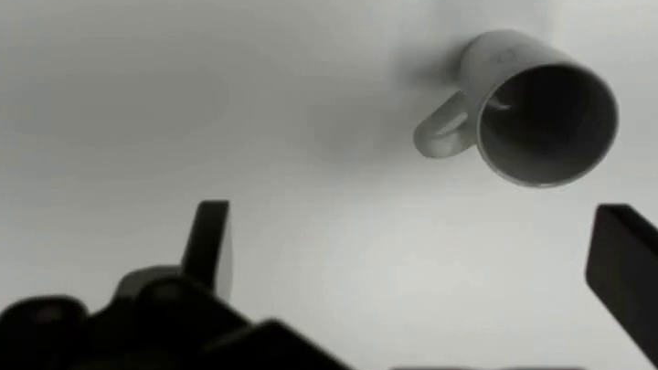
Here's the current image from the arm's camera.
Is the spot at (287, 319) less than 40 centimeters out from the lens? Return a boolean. False
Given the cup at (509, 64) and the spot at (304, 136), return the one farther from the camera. The spot at (304, 136).
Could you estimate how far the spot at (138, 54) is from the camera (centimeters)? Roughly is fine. 53 centimeters.
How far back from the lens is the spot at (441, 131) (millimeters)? 462 millimeters.
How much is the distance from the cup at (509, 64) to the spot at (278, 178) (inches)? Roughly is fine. 9 inches.
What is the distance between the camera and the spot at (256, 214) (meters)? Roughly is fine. 0.60 meters.
